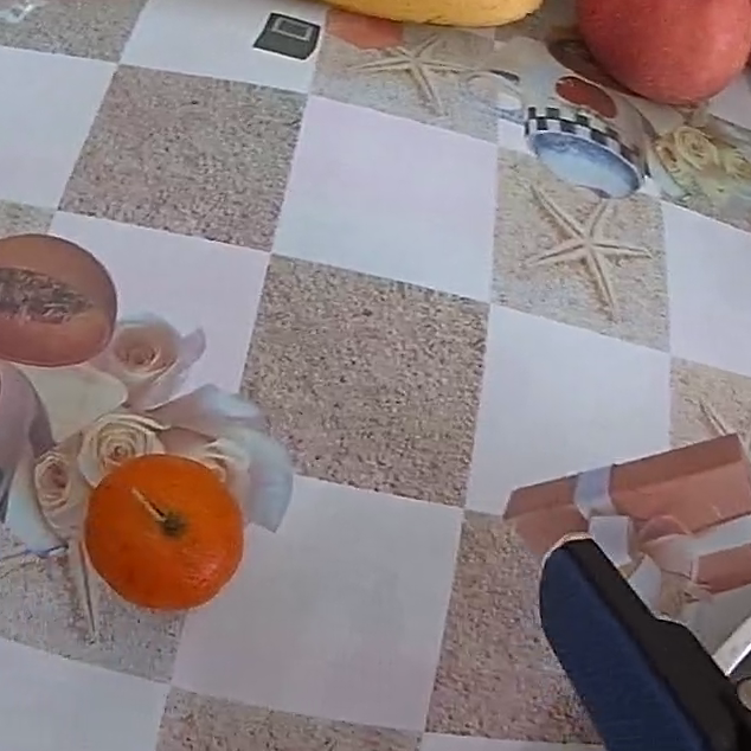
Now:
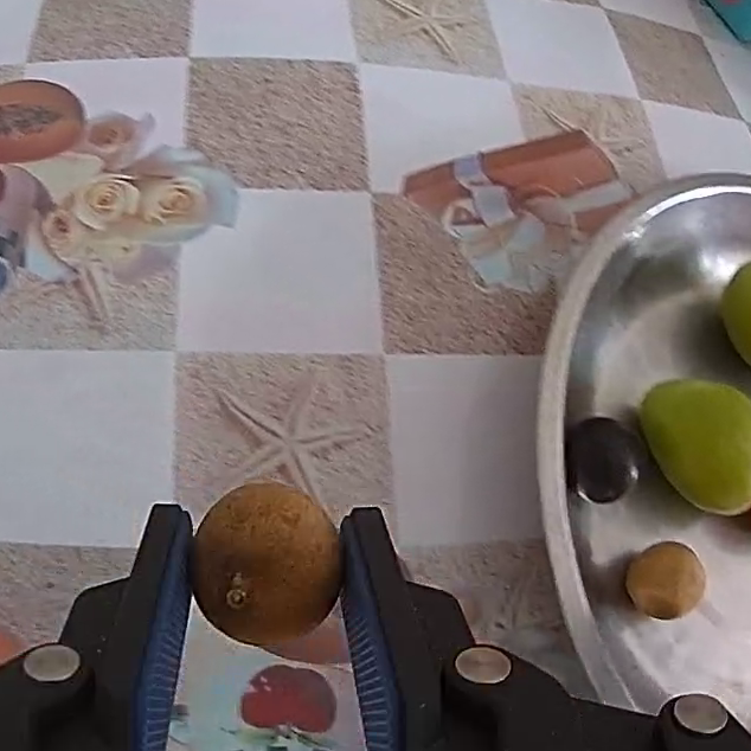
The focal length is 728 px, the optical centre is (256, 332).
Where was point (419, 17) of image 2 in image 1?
[581, 238]
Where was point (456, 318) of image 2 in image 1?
[522, 694]
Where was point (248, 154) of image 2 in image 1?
[319, 423]
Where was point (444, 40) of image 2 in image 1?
[605, 280]
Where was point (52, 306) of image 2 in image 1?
[29, 584]
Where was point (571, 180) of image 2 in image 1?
[708, 510]
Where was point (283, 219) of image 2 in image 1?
[344, 531]
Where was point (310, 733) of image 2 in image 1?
out of view
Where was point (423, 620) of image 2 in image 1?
on the gripper
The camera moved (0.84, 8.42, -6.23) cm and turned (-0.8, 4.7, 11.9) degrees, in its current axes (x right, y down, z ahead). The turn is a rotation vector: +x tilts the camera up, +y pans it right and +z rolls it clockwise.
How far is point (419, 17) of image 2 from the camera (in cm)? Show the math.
Match in image 1: (581, 238)
Lens distortion: too large to triangulate
Depth ~ 29.2 cm
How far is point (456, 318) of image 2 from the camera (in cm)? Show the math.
Match in image 1: (522, 694)
Lens distortion: too large to triangulate
Depth ~ 23.8 cm
